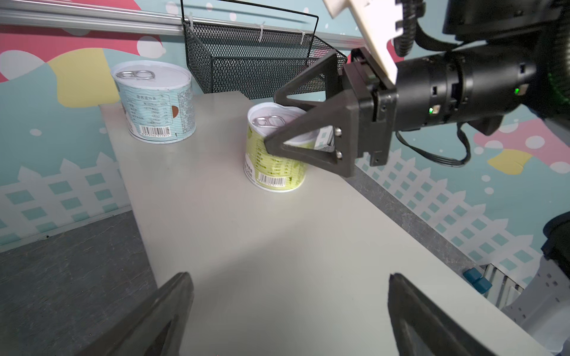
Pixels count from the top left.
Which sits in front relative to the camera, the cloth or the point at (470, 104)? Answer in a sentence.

I don't see the cloth anywhere in the frame.

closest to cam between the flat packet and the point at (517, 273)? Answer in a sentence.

I can't spot any flat packet.

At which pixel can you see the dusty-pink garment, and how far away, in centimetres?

I can't spot any dusty-pink garment.

